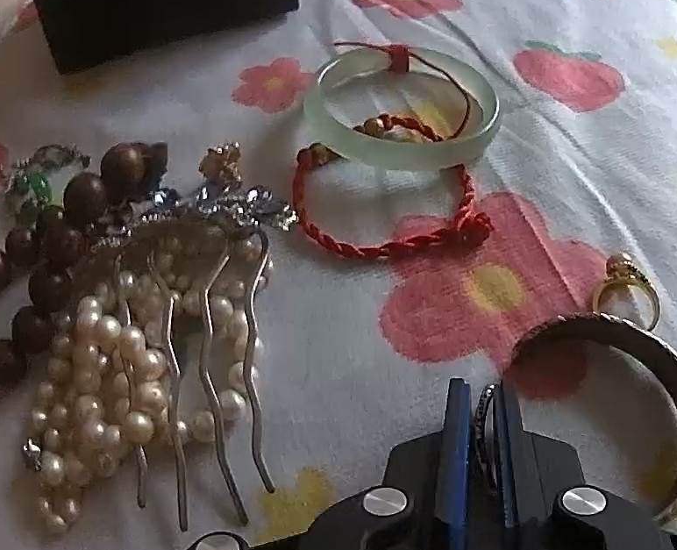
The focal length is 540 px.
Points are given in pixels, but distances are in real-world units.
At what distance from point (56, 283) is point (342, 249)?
0.279 feet

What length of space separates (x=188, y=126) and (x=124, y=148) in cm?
5.7

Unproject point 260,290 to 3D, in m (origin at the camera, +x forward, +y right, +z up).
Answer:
(0.152, -0.022, -0.004)

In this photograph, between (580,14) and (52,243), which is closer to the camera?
(52,243)

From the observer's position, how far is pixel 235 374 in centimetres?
13.4

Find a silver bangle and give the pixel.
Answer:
[659, 367]

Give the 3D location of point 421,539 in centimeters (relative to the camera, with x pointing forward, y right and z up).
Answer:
(7.2, 1.0, -3.9)

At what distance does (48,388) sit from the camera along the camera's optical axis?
5.25 inches

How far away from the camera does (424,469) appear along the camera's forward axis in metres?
0.088

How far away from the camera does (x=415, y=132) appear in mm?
185

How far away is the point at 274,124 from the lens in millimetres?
194

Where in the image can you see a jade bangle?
(402, 108)

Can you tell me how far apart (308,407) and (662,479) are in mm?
90

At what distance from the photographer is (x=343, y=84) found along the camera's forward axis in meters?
0.205

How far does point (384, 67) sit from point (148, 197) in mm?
110

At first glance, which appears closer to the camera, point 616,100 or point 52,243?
point 52,243

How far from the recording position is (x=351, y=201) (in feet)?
0.554

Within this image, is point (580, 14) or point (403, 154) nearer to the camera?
point (403, 154)

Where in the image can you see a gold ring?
(623, 279)

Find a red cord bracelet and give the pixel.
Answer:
(387, 226)

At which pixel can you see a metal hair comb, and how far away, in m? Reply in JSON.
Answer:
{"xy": [203, 296], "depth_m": 0.145}

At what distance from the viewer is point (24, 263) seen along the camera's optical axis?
16.5cm
